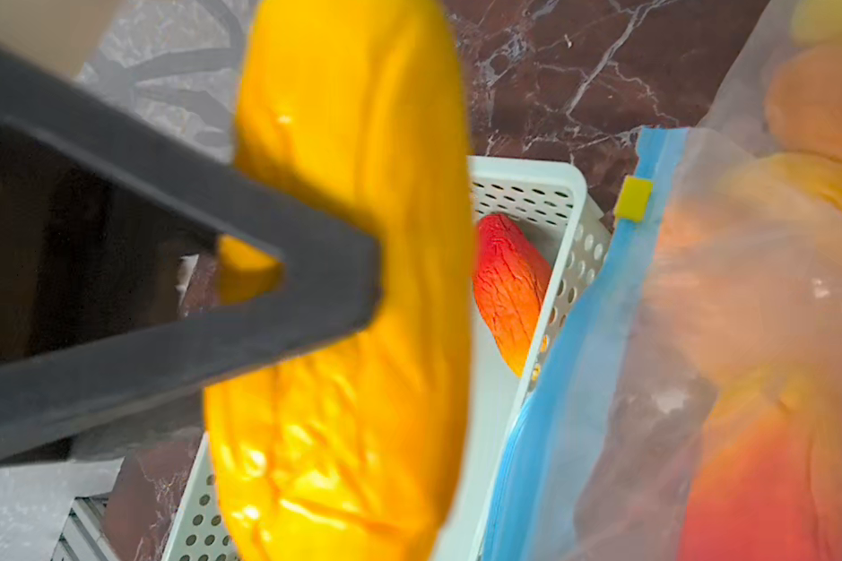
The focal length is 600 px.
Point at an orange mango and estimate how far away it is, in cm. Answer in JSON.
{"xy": [510, 278], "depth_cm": 37.0}
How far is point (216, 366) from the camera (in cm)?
9.3
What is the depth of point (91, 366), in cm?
8.9
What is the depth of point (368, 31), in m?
0.101
